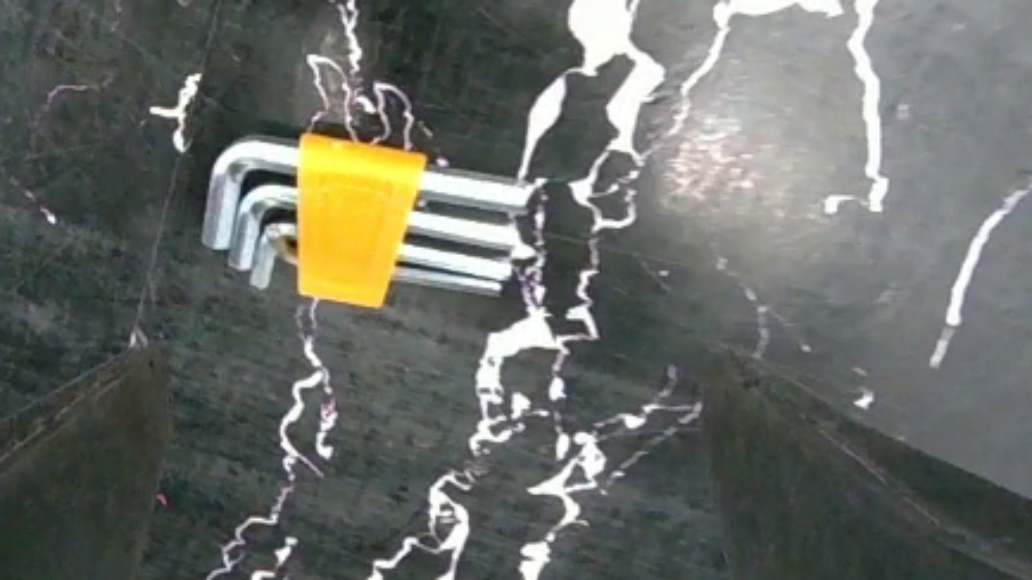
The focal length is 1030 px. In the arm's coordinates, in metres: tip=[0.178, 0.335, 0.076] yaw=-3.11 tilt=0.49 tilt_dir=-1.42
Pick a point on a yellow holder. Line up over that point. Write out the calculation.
Yellow holder: at (355, 177)
Where the gripper would land: (417, 228)
Gap right in the picture: about -0.011 m
Gap up in the picture: about 0.012 m
Picture right, in the arm's axes = (cos(yaw), sin(yaw)) = (cos(-3.11), sin(-3.11)) = (-1.000, -0.032)
Picture up, in the arm's axes = (-sin(yaw), cos(yaw)) = (0.032, -1.000)
Move = gap right * picture right + gap up * picture up = -0.011 * (-1.000, -0.032) + 0.012 * (0.032, -1.000) = (0.011, -0.012) m
Target = tip + move = (0.178, 0.335) + (0.011, -0.012) = (0.189, 0.323) m
Length of the move = sqrt(0.011^2 + (-0.012)^2) = 0.016 m
Lined up to begin with (within 0.02 m)? 0.016 < 0.02, so yes
